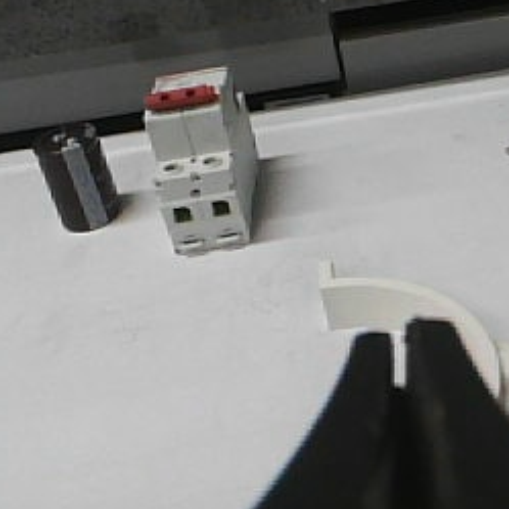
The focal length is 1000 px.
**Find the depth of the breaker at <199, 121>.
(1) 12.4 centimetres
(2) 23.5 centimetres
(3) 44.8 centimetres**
(3)

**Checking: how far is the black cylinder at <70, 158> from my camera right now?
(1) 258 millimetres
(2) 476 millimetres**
(2)

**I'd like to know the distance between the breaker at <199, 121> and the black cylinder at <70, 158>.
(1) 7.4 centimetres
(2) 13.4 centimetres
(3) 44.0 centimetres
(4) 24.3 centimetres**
(1)

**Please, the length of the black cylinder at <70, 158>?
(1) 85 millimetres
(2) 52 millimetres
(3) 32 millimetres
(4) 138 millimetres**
(2)

